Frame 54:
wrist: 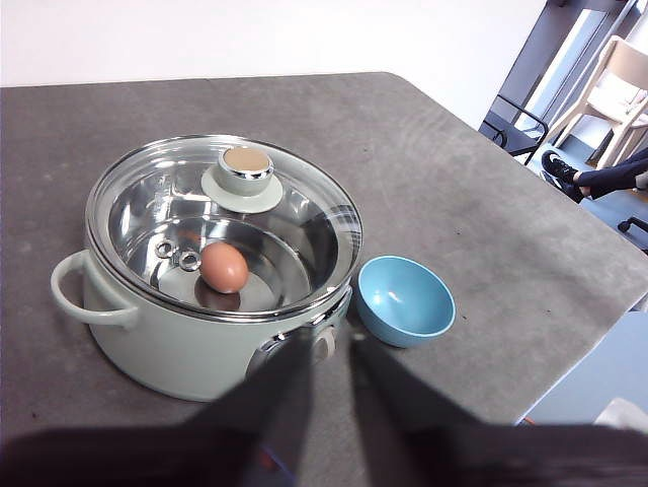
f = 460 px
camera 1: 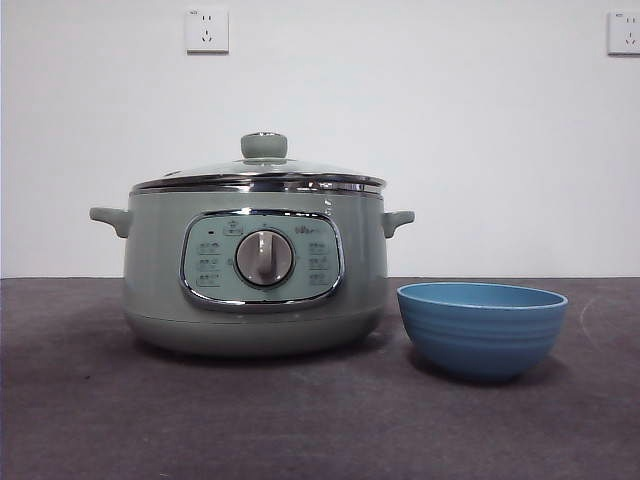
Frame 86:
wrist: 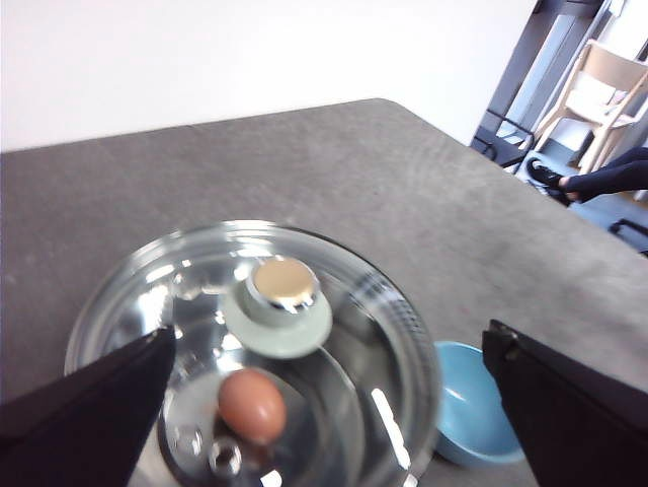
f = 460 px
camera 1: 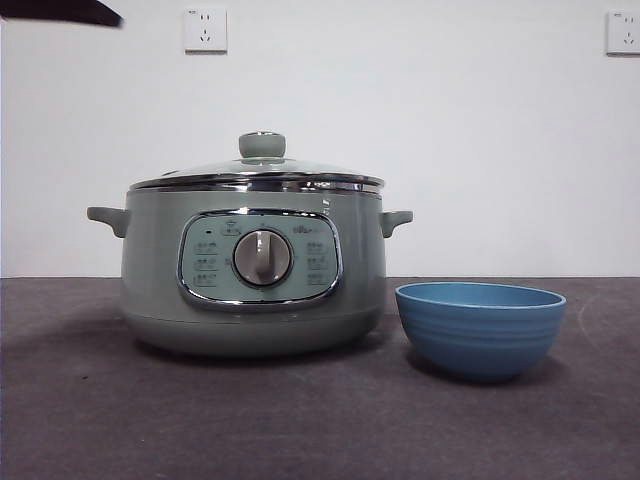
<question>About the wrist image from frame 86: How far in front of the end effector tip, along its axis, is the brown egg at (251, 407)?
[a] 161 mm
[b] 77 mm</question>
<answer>a</answer>
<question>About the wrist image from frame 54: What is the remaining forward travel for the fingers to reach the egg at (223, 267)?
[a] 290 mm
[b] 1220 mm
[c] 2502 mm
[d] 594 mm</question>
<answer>a</answer>
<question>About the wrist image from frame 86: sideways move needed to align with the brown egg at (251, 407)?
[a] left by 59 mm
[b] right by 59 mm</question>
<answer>a</answer>
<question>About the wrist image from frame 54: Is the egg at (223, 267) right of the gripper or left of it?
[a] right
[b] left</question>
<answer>b</answer>
